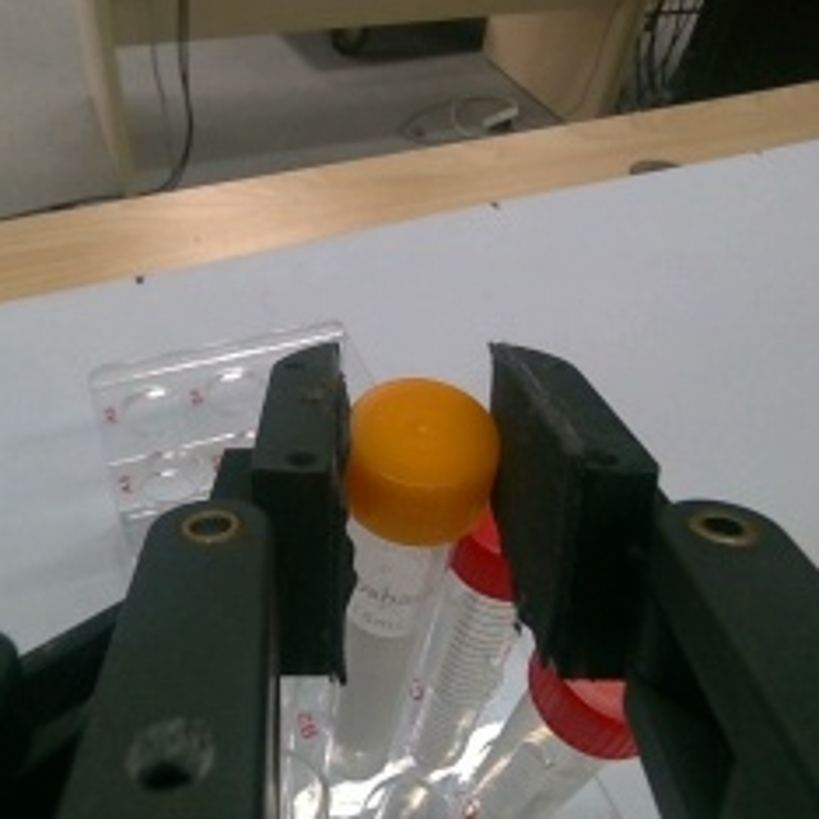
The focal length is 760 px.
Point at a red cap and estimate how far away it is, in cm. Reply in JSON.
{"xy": [579, 705], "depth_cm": 9.6}
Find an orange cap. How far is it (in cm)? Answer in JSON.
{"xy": [425, 439], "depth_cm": 10.0}
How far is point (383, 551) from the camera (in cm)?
10.4
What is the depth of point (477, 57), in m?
2.242
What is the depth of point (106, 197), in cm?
165.3
